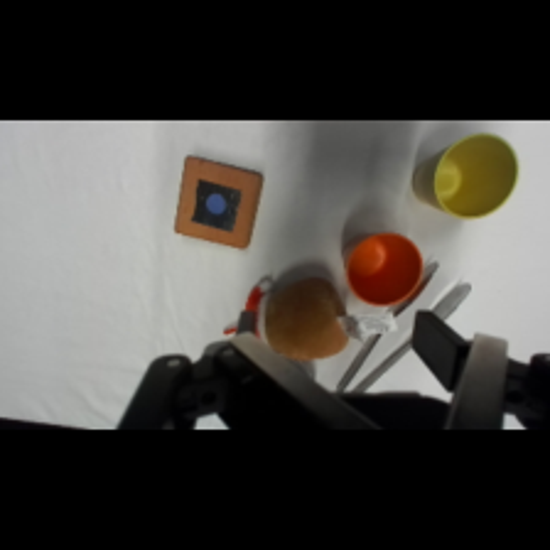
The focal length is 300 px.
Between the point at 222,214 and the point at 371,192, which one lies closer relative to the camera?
the point at 222,214

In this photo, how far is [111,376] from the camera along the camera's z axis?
0.442 meters

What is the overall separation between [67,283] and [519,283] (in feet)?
1.999

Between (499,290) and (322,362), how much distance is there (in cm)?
25.6

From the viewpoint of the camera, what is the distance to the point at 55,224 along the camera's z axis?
0.387 meters

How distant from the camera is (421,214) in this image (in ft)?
1.233

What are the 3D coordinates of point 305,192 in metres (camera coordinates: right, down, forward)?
(0.037, -0.108, 0.372)

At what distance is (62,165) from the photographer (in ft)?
1.209

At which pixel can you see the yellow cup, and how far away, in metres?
[467,175], 0.353 metres

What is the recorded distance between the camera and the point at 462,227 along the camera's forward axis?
14.91 inches

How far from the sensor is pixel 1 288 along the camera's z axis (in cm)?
41.0

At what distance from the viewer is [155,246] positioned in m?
0.392

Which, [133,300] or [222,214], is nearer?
[222,214]

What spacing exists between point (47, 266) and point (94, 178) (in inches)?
5.50

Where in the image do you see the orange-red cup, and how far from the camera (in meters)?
[384,266], 0.381 meters

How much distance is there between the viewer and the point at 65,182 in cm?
37.4

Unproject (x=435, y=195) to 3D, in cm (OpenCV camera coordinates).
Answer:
(15.9, -8.4, 29.6)

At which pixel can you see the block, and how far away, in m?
(219,202), 0.341 m

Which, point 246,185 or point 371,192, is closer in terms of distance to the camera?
point 246,185

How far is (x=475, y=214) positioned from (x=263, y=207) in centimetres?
23.8

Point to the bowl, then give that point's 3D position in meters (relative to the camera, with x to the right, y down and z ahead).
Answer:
(305, 317), at (0.035, 0.046, 0.347)
